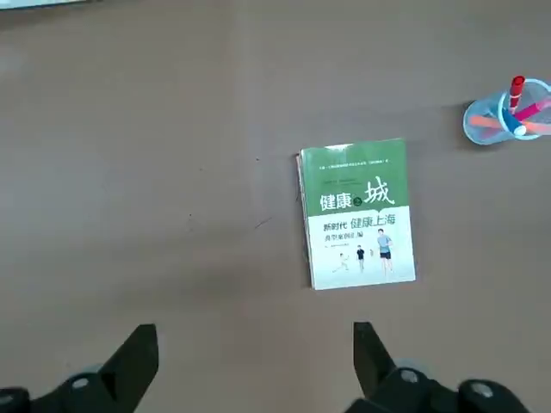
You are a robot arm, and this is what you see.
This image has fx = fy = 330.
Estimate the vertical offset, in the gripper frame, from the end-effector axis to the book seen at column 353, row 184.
up: 4.7 cm
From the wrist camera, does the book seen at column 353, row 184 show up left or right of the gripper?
right
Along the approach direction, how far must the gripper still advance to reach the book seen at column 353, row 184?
40.8 cm
